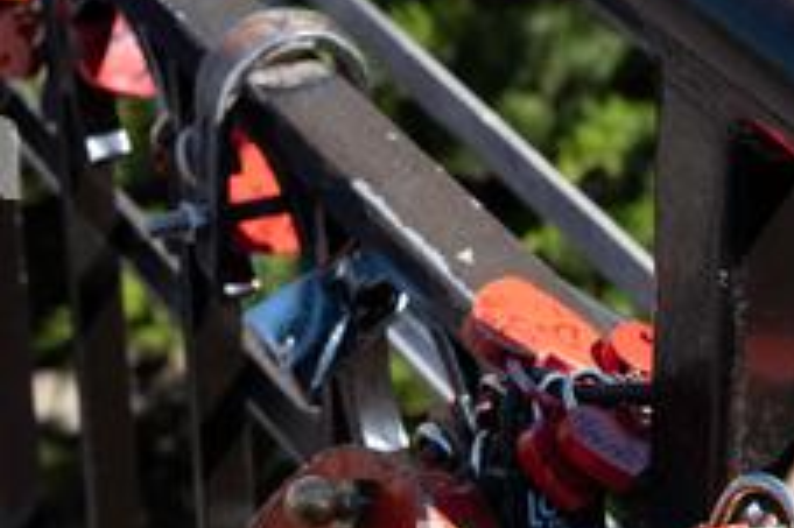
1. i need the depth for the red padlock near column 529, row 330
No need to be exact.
Roughly 1.3 meters.
